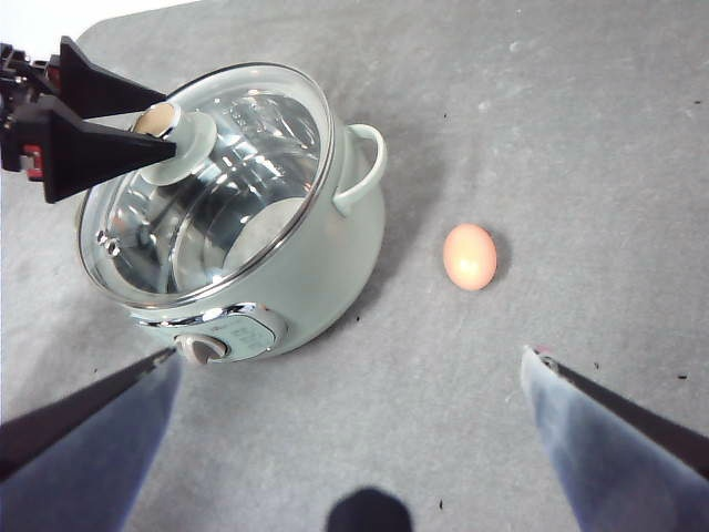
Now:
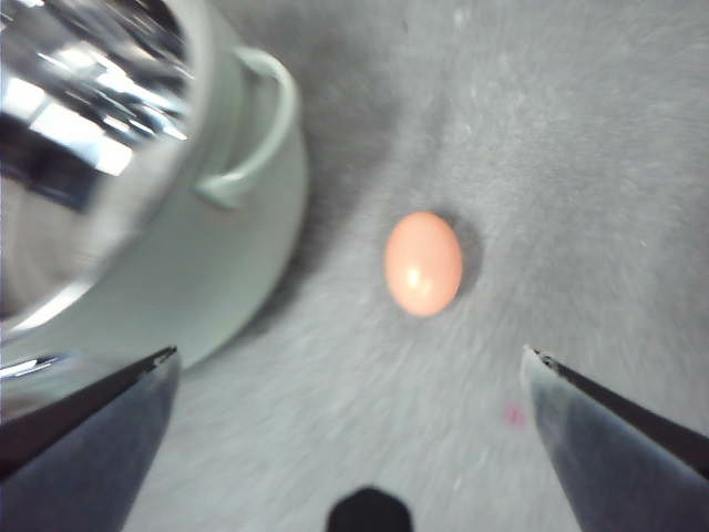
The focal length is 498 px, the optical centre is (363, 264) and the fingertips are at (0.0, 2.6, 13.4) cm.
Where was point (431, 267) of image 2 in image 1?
[476, 257]
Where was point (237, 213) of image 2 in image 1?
[350, 220]
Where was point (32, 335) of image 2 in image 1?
[219, 293]
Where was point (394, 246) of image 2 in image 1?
[449, 246]
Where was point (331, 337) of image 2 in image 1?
[408, 317]
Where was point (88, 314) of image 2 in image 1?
[258, 282]
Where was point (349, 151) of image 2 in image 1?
[411, 197]
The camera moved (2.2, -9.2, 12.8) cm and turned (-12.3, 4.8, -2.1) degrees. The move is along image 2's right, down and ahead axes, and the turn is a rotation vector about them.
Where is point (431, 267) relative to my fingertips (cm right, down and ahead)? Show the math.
Match in image 1: (476, 257)
Lens distortion: small
With the camera's turn undone = (476, 257) rotated by (12.3, -4.8, 2.1) degrees = (437, 152)
Disparity in y = 152 - 267 = -115 px
Pixels from centre = 152 - 264 = -112 px
Depth = (focal length * move down - pixels from centre * move ahead) / disparity = (498 * (-9.2) - (-112) * 12.8) / (-115) = (-4581.6 - (-1433.6)) / (-115) = -3148 / (-115) = 27.4 cm
Right of the camera = (x - centre x) * depth / focal length = (431 - 363) * 27.4 / 498 = 3.7 cm
Down from the camera = (y - centre y) * depth / focal length = (267 - 264) * 27.4 / 498 = 0.2 cm
Offset = (right, down, depth) - fingertips = (3.7, 0.2, 27.4) - (0.0, 2.6, 13.4) = (3.7, -2.4, 14.0) cm
Between the fingers? no
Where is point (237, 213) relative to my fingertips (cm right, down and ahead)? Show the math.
Match in image 1: (350, 220)
Lens distortion: small
With the camera's turn undone = (350, 220) rotated by (12.3, -4.8, 2.1) degrees = (310, 107)
Disparity in y = 107 - 213 = -106 px
Pixels from centre = 107 - 264 = -157 px
Depth = (focal length * move down - pixels from centre * move ahead) / disparity = (498 * (-9.2) - (-157) * 12.8) / (-106) = (-4581.6 - (-2009.6)) / (-106) = -2572 / (-106) = 24.3 cm
Right of the camera = (x - centre x) * depth / focal length = (237 - 363) * 24.3 / 498 = -6.1 cm
Down from the camera = (y - centre y) * depth / focal length = (213 - 264) * 24.3 / 498 = -2.5 cm
Offset = (right, down, depth) - fingertips = (-6.1, -2.5, 24.3) - (0.0, 2.6, 13.4) = (-6.1, -5.1, 10.9) cm
Between the fingers? no
